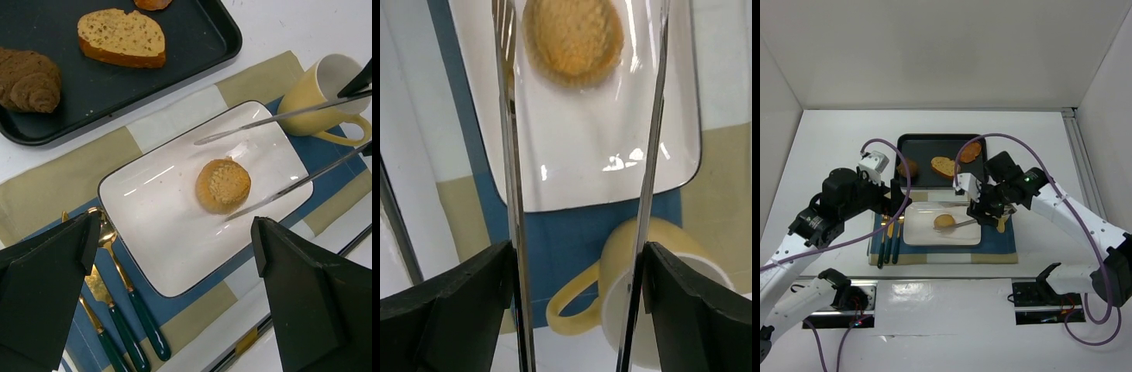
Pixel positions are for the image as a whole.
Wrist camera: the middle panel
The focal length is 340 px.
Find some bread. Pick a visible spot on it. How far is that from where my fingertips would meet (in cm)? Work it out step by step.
Where the fingertips would meet: at (577, 248), depth ≈ 14.9 cm
Bread: at (571, 39), depth ≈ 20.4 cm
Ahead = object depth − fingertip depth = 20.4 − 14.9 = 5.5 cm
Right of the fingertips ≈ -0.6 cm
Down from the fingertips ≈ -11.9 cm
Straight-line distance = √(ahead² + right² + down²) = √(5.5² + (-0.6)² + (-11.9)²) = 13.1 cm
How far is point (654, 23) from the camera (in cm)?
22.9
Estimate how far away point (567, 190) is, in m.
0.253
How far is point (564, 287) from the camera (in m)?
0.246
